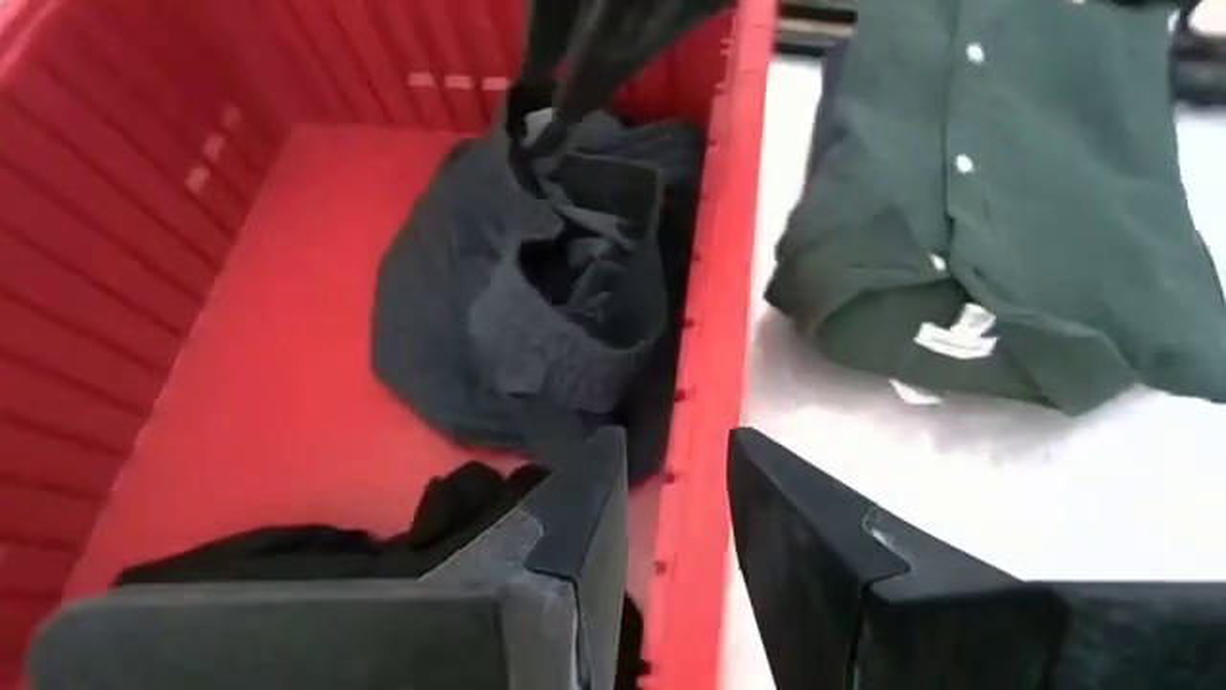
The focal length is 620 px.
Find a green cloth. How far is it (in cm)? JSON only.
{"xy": [993, 200], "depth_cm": 39.1}
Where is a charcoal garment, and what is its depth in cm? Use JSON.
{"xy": [550, 355], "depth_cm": 37.3}
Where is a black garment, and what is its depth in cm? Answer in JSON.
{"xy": [313, 552], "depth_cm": 34.7}
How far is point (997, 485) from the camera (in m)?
0.422
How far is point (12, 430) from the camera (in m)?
0.354
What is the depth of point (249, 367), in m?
0.465
